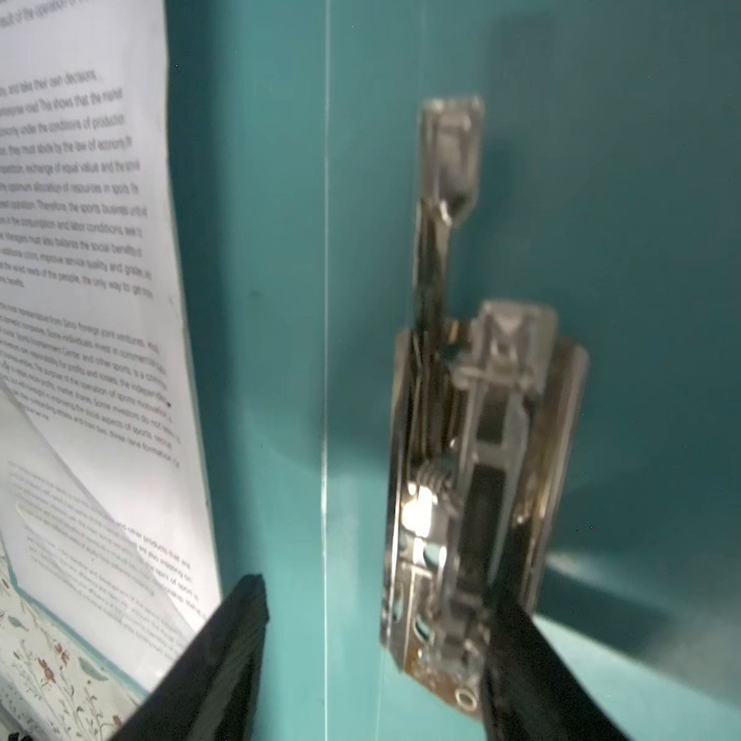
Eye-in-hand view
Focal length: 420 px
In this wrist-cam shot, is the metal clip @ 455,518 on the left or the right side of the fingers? right
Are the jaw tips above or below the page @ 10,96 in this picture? below
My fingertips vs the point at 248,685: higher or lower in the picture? higher
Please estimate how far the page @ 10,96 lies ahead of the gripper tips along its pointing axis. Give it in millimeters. 96 mm
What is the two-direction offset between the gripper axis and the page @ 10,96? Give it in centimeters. 11.4 cm left and 9.9 cm up
